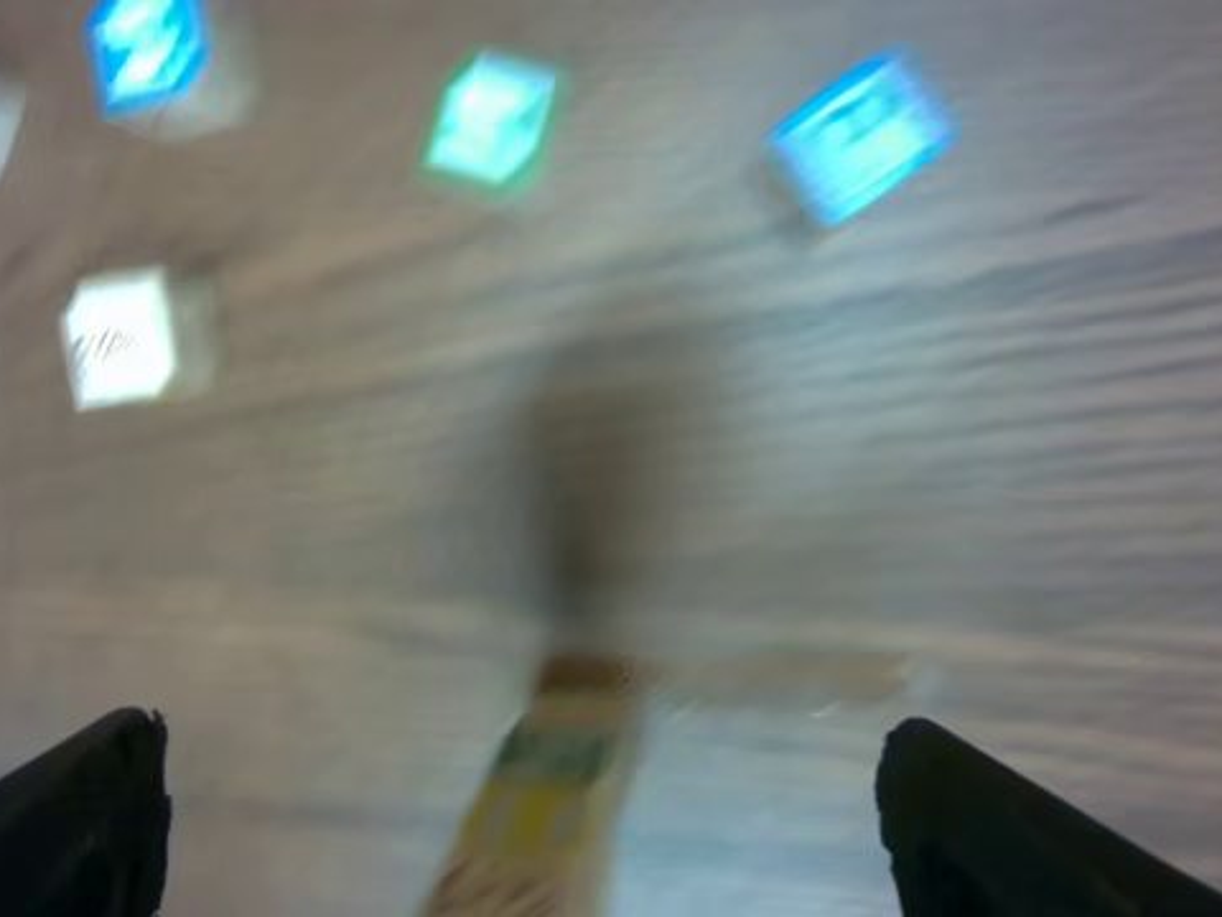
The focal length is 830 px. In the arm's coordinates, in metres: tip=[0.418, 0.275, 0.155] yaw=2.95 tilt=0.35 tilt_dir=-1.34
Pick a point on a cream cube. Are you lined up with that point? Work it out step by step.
Cream cube: pixel (138, 319)
Going straight down, the gripper lands at: (628, 513)
Error right in the picture ≈ -0.142 m
Error up in the picture ≈ 0.057 m
Picture right, in the arm's axes = (cos(yaw), sin(yaw)) = (cos(2.95), sin(2.95)) = (-0.982, 0.190)
Picture up, in the arm's axes = (-sin(yaw), cos(yaw)) = (-0.190, -0.982)
Move = error right × picture right + error up × picture up = -0.142 × (-0.982, 0.190) + 0.057 × (-0.190, -0.982) = (0.129, -0.083) m
New position = tip + move = (0.418, 0.275) + (0.129, -0.083) = (0.547, 0.192) m
Distance to move = √(0.129² + (-0.083)²) = 0.153 m
Lined up (within 0.02 m)? 0.153 ≥ 0.02, so no
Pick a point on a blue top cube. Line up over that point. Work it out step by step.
Blue top cube: pixel (869, 131)
Going straight down, the gripper lands at: (628, 513)
Error right in the picture ≈ 0.060 m
Error up in the picture ≈ 0.102 m
Picture right, in the arm's axes = (cos(yaw), sin(yaw)) = (cos(2.95), sin(2.95)) = (-0.982, 0.190)
Picture up, in the arm's axes = (-sin(yaw), cos(yaw)) = (-0.190, -0.982)
Move = error right × picture right + error up × picture up = 0.060 × (-0.982, 0.190) + 0.102 × (-0.190, -0.982) = (-0.078, -0.089) m
New position = tip + move = (0.418, 0.275) + (-0.078, -0.089) = (0.340, 0.186) m
Distance to move = √((-0.078)² + (-0.089)²) = 0.118 m
Lined up before moving (within 0.02 m)? 0.118 ≥ 0.02, so no
